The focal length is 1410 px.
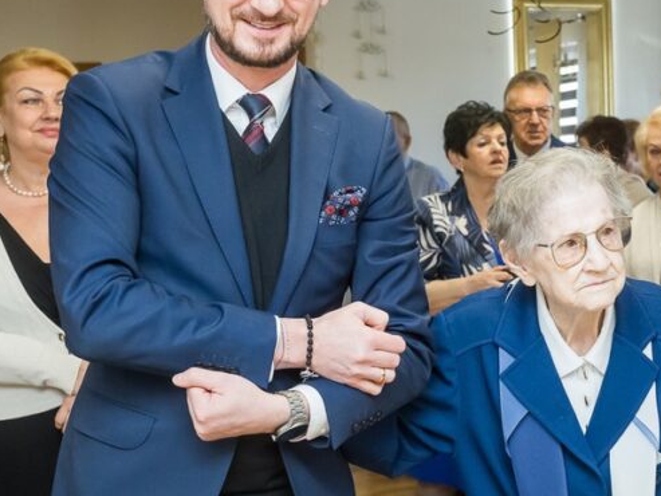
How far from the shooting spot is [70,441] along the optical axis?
6.55ft

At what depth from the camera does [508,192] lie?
2284 millimetres

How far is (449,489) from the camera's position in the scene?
5130 millimetres

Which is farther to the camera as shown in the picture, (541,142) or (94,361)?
(541,142)

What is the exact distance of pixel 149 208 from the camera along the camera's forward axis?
1.91 metres

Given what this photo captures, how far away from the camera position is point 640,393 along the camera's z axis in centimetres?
221

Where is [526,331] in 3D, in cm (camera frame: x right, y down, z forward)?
(32, 14, 226)

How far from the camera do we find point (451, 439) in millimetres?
2277

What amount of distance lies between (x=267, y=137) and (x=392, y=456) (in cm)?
54

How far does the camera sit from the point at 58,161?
1.95 m

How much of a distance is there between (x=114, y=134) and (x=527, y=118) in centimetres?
344

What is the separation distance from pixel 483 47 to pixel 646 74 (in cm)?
131

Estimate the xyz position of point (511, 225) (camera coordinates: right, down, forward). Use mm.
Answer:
(293, -36, 2274)

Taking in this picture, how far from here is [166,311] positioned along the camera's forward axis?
181 cm

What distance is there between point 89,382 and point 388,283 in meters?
0.44

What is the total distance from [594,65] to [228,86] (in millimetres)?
8266

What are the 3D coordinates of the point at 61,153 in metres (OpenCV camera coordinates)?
(-0.36, -0.13, 1.95)

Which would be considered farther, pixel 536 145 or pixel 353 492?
pixel 536 145

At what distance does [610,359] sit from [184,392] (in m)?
0.71

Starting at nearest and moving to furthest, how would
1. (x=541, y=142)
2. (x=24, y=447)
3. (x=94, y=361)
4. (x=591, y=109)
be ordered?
1. (x=94, y=361)
2. (x=24, y=447)
3. (x=541, y=142)
4. (x=591, y=109)

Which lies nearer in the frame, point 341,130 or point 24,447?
point 341,130

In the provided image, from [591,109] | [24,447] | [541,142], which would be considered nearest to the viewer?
[24,447]

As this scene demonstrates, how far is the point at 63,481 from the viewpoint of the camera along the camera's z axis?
2.00 m
